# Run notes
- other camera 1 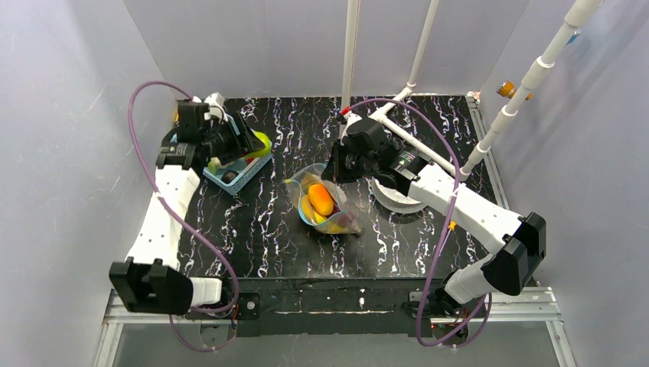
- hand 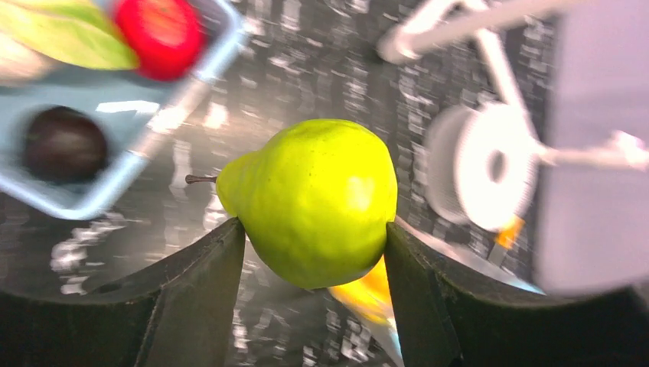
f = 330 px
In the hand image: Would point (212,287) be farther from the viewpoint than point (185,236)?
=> No.
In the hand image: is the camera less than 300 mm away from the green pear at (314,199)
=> Yes.
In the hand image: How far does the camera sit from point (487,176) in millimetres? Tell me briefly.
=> Around 541 mm.
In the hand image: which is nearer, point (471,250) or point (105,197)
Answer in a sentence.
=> Pretty sure it's point (105,197).
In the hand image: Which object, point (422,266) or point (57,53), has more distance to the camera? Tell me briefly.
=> Point (57,53).
